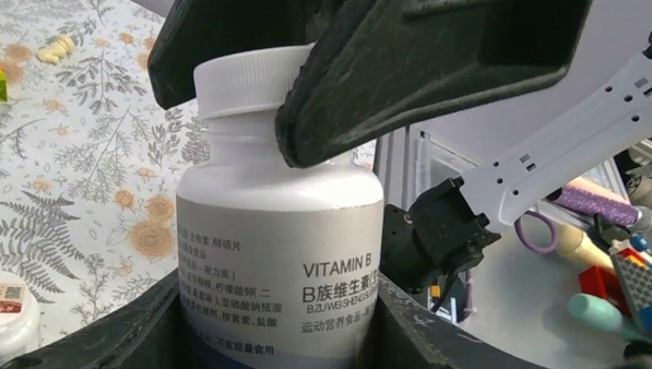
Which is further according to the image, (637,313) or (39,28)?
(637,313)

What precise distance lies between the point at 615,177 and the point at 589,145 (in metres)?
0.77

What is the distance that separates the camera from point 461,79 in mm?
114

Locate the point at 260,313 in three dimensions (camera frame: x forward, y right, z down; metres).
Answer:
(0.097, -0.014, 0.027)

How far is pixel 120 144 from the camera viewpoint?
52.4 centimetres

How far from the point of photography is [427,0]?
3.70 inches

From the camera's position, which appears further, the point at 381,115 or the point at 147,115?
the point at 147,115

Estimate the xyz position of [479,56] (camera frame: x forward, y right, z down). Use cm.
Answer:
(11.7, 3.6, -3.0)

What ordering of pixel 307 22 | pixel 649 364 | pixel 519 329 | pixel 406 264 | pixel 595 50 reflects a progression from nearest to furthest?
pixel 649 364, pixel 307 22, pixel 406 264, pixel 519 329, pixel 595 50

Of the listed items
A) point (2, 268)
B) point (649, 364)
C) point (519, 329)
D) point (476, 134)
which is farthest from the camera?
point (476, 134)

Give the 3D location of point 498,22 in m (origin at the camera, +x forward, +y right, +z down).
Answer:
(0.115, 0.040, -0.037)

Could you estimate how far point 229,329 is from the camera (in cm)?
9.9

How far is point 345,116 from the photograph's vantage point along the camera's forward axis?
91mm

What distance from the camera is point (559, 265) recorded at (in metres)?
0.77

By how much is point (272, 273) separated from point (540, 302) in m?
0.69

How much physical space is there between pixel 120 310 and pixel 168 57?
2.34 inches

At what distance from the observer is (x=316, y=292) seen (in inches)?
3.86

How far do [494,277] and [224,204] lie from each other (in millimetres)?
650

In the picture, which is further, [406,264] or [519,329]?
[519,329]

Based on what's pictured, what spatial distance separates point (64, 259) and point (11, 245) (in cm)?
4.7

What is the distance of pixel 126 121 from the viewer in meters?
0.55

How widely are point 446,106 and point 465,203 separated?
39.4 centimetres

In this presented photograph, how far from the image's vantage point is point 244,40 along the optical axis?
12.5 cm
